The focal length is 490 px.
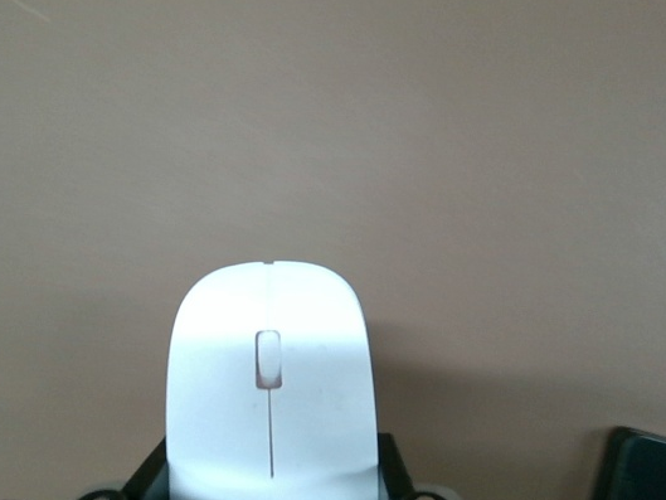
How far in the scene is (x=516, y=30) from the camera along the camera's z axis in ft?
0.876

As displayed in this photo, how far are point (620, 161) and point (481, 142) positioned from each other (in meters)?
0.073

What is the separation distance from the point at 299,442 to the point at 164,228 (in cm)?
16.3

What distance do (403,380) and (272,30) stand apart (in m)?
0.201

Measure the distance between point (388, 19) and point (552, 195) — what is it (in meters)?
0.128

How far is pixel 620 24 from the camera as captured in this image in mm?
268

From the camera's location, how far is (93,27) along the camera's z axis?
265mm

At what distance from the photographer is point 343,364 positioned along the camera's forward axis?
0.475 ft

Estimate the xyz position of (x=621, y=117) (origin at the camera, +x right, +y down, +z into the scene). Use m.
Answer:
(0.152, -0.070, 0.266)

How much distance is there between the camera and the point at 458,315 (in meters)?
0.261

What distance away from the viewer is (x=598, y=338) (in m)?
0.262

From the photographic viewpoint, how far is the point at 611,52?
0.267 m

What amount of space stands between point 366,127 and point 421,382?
139 millimetres

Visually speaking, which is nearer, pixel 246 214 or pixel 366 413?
pixel 366 413

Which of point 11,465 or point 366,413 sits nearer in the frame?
point 366,413

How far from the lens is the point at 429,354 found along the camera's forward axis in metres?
0.260

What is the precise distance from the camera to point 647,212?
10.41 inches

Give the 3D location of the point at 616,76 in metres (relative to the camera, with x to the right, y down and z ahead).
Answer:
(0.149, -0.091, 0.267)

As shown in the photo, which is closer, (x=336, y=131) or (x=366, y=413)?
(x=366, y=413)

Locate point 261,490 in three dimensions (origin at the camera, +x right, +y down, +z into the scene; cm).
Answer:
(-2.0, 6.8, 13.4)

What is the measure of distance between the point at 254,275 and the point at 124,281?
14.1cm
